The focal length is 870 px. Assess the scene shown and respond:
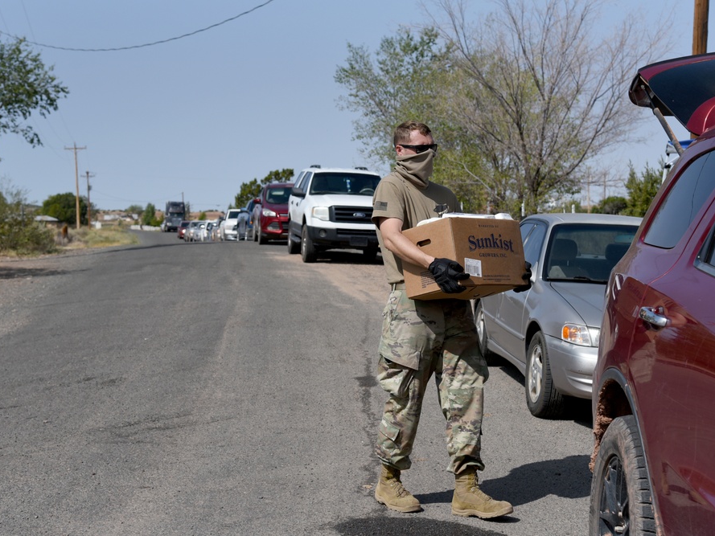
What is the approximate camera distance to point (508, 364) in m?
9.12

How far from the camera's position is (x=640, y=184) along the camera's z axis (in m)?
23.6

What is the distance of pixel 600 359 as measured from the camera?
3743 millimetres

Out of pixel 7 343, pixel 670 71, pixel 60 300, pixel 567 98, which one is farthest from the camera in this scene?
pixel 567 98

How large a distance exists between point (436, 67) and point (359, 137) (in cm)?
1036

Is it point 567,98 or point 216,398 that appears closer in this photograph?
point 216,398

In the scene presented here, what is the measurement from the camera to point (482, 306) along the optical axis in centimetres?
898

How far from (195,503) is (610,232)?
15.5ft

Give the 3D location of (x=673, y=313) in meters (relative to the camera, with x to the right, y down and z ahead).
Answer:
(1.04, 0.15, 2.87)

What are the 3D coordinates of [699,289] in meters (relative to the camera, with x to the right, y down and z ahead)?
(1.09, 0.07, 2.78)

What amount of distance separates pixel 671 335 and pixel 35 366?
23.5ft

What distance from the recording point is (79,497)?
4841 mm

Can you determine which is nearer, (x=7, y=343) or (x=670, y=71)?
(x=670, y=71)

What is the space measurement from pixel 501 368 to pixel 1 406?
4803mm

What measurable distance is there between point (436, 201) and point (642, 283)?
1.63 meters

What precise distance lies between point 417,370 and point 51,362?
5.42 metres

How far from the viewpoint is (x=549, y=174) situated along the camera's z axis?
1842cm

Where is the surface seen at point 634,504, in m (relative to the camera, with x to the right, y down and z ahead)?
(0.93, 0.80, 2.93)

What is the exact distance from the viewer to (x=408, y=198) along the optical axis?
15.4ft

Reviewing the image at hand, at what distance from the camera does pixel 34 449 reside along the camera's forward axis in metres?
5.78

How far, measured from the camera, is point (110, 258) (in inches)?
864

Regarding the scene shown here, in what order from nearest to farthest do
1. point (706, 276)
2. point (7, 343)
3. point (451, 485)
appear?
point (706, 276), point (451, 485), point (7, 343)

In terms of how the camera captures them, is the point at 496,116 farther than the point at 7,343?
Yes
